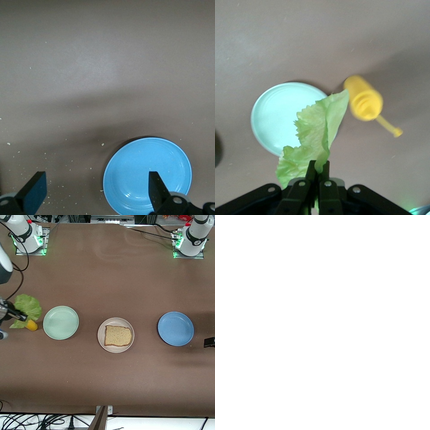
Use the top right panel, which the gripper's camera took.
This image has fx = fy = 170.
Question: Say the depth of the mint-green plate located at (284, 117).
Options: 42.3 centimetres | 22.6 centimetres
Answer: 42.3 centimetres

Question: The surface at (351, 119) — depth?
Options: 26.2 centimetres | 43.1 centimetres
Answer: 43.1 centimetres

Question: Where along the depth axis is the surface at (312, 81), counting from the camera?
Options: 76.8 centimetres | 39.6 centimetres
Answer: 39.6 centimetres

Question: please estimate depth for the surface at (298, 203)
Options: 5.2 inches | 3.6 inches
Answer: 3.6 inches

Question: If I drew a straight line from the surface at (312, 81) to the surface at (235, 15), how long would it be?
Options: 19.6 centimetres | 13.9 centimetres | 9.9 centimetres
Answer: 19.6 centimetres

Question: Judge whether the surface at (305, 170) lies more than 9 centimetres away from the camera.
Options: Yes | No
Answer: Yes

